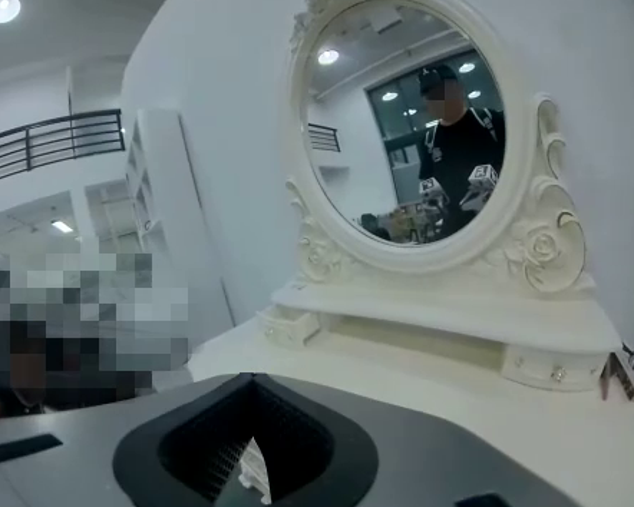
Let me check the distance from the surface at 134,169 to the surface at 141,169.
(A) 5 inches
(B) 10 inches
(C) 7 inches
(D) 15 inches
B
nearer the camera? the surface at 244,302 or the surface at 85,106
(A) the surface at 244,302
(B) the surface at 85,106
A
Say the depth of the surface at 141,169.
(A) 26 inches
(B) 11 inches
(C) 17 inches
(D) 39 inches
D
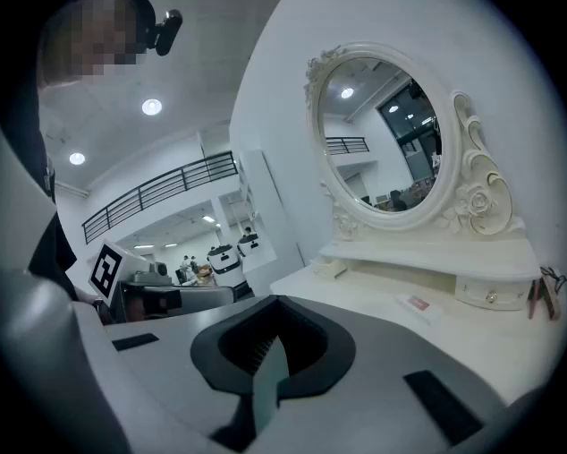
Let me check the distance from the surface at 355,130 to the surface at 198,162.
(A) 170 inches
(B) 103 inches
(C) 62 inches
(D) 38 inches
A
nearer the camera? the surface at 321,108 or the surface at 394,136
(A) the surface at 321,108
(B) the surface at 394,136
B
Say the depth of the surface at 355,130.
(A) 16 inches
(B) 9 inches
A
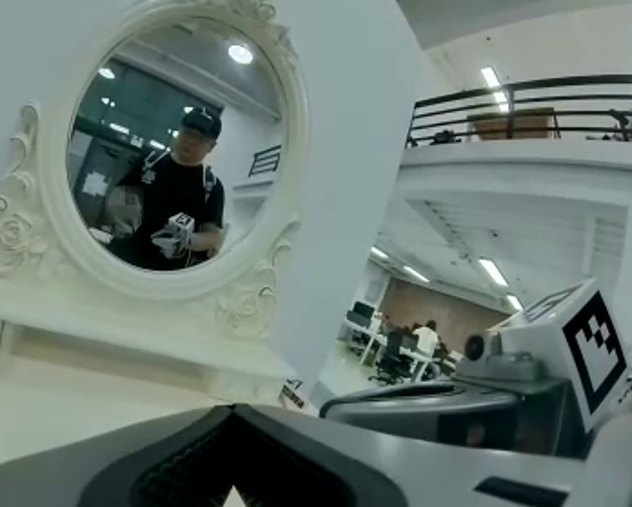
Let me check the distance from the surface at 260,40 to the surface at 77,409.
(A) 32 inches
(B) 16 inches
A
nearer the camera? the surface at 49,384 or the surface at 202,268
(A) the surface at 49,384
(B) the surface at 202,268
A
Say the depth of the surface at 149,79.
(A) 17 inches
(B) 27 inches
A
